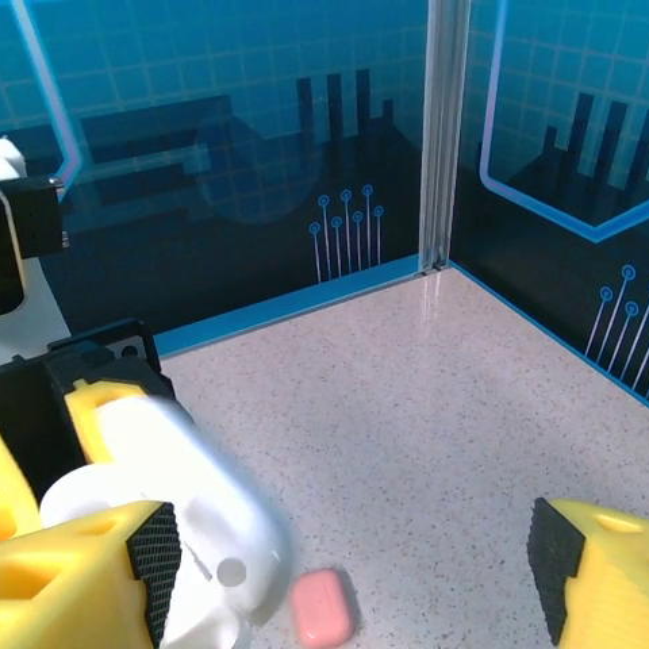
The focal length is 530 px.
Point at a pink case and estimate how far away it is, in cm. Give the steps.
Pixel: (325, 609)
Edge pixels: (293, 614), (350, 604)
Span in pixels = √((350 − 293)² + (614 − 604)²) = 58 px
Actual span ≈ 4.6 cm
Distance = focal length × actual span / span in pixels = 530 × 4.6 / 58 = 42.0 cm
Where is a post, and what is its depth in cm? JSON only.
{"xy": [446, 135], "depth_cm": 79.3}
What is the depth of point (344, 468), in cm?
54.9
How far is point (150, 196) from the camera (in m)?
0.67
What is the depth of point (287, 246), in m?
0.80
